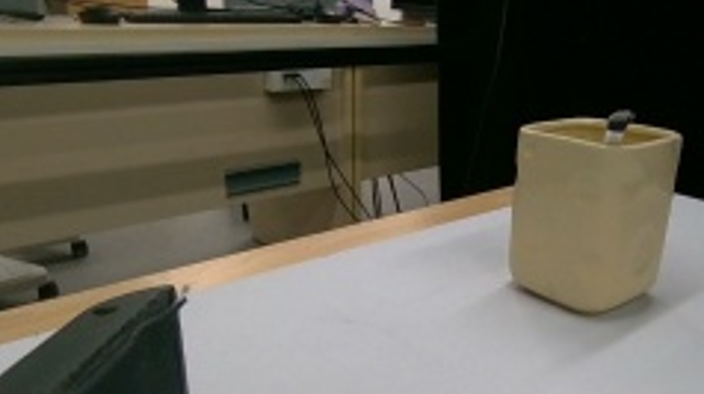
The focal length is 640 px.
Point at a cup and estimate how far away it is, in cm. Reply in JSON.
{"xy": [593, 211], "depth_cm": 37.6}
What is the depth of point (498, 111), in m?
1.503
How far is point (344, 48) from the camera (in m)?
1.283
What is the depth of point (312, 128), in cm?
163.1
